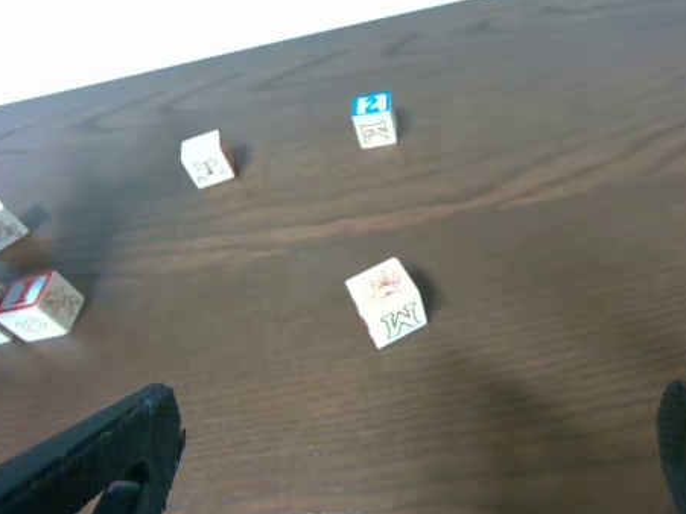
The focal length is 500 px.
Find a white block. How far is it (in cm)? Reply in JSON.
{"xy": [206, 160], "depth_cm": 37.6}
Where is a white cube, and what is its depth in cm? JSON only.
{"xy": [374, 120], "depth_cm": 37.2}
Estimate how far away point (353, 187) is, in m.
0.359
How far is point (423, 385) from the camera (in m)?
0.244
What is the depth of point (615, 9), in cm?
48.2
